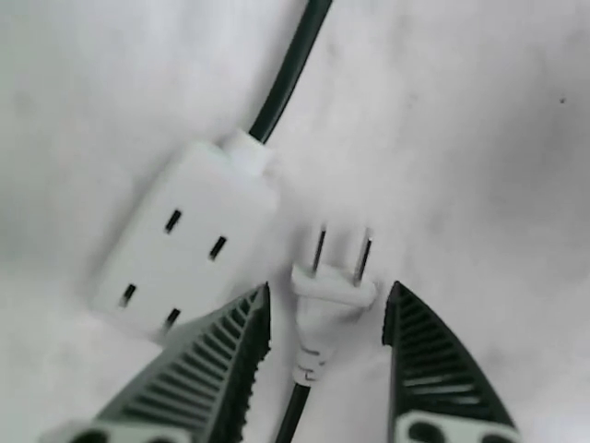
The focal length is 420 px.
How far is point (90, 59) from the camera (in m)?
0.103
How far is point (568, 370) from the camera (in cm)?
14.2
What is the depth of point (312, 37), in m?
0.100
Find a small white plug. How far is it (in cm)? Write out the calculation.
Location: (335, 294)
Opposite edges: (297, 306), (371, 305)
Span in the image = sqrt((371 - 297)**2 + (306 - 305)**2) = 74 px
Real span ~ 2.2 cm
Distance from the camera = focal length * real span / span in the image = 420 * 2.2 / 74 = 12.5 cm
